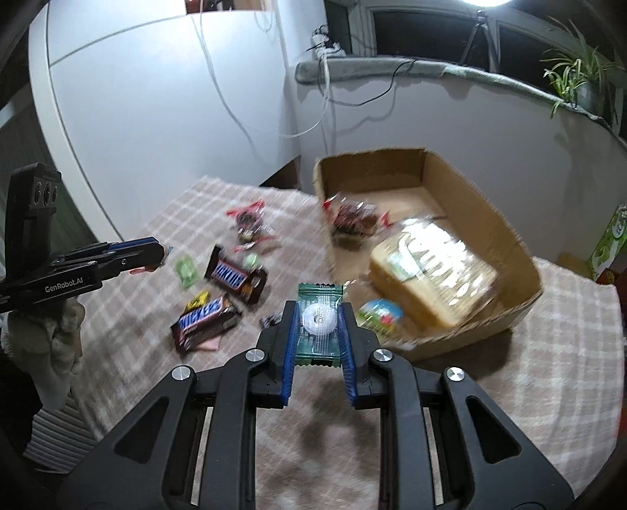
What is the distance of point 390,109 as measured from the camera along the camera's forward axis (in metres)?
0.55

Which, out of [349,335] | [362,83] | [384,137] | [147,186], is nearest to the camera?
[349,335]

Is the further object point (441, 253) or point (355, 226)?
point (355, 226)

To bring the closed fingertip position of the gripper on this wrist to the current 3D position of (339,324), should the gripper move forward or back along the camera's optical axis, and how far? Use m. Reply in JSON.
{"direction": "back", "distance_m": 0.023}

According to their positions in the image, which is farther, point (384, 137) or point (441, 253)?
point (384, 137)

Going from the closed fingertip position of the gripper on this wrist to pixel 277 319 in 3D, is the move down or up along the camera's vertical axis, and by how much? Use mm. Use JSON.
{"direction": "down", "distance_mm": 28}

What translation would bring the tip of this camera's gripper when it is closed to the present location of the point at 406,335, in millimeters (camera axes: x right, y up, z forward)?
(73, -35, 50)

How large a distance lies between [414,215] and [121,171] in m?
0.49

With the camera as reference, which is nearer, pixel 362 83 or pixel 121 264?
pixel 121 264

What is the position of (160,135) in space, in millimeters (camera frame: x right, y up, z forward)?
(-306, 221, 367)

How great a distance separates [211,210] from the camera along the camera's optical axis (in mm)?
370

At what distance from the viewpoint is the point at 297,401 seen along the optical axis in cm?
15.8

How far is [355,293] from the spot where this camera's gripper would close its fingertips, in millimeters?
98

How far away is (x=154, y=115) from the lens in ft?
1.11

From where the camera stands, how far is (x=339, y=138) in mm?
688

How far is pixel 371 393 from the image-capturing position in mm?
65

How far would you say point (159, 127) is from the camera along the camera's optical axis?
35.6 centimetres

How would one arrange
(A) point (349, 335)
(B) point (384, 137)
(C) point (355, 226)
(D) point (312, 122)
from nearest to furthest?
(A) point (349, 335) < (C) point (355, 226) < (B) point (384, 137) < (D) point (312, 122)

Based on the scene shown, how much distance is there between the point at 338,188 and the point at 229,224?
166mm

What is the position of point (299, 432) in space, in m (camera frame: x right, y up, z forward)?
(-0.012, -0.135, 0.139)

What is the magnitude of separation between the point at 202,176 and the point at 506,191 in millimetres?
783

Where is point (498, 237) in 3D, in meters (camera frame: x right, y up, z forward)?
(0.180, 0.010, 0.188)

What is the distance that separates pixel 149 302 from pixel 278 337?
24.8cm

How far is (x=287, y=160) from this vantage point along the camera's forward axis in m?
0.75

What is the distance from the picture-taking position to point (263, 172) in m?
0.68

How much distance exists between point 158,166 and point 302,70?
483 millimetres

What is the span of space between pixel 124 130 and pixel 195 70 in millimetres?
204
